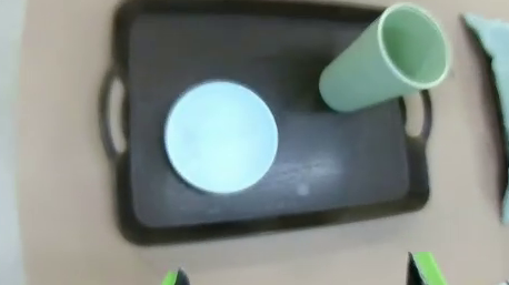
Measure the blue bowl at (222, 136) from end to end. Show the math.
Real size ≈ 12.1 cm
Edges: (163, 137), (277, 137)
Size in pixels = 277 - 163 = 114 px
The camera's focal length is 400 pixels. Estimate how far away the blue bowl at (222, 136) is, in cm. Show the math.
Depth = focal length × real size / size in pixels = 400 × 12.1 / 114 = 42.5 cm
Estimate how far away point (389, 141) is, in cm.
57.6
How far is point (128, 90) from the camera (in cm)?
43.6
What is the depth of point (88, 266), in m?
0.382
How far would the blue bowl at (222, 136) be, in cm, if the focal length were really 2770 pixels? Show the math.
Depth = focal length × real size / size in pixels = 2770 × 12.1 / 114 = 294.0 cm
